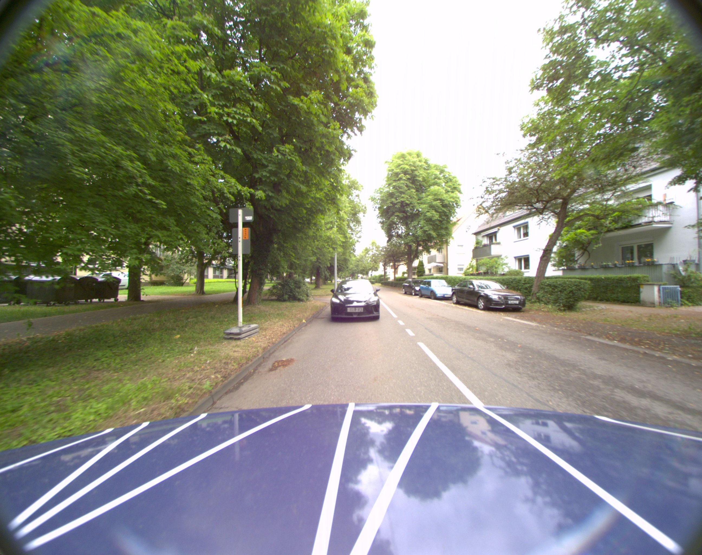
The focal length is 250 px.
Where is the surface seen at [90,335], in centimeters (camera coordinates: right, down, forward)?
(-645, 135, 607)

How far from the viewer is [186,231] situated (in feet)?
18.7

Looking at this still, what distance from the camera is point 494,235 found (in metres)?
26.3

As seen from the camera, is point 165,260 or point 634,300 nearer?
point 165,260

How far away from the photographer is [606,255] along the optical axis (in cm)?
1530

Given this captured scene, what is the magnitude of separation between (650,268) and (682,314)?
3.07 m

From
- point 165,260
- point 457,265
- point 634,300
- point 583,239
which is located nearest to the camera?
point 165,260

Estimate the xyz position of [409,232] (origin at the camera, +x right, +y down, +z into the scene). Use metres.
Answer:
(6.16, -5.13, 26.79)

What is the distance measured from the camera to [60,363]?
4.41 meters

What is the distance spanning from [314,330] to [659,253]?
18.1 m

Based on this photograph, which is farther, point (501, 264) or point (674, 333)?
point (501, 264)

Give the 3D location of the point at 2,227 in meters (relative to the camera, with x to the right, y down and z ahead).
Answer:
(-3.90, -0.58, 2.75)

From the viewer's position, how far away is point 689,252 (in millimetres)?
11731

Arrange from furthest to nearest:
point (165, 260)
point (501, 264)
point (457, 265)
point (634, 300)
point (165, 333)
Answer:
point (457, 265) → point (501, 264) → point (634, 300) → point (165, 333) → point (165, 260)

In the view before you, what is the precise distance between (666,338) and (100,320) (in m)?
16.9

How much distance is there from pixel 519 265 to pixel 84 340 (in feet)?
91.1

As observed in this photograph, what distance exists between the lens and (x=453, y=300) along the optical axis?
14.3 metres

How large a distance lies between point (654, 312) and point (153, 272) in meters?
17.4

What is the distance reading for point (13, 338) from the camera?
19.4 ft

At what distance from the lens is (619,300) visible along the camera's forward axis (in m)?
12.2

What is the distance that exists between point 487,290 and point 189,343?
517 inches

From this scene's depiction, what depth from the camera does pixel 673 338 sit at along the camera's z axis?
642 centimetres

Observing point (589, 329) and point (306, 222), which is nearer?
point (589, 329)
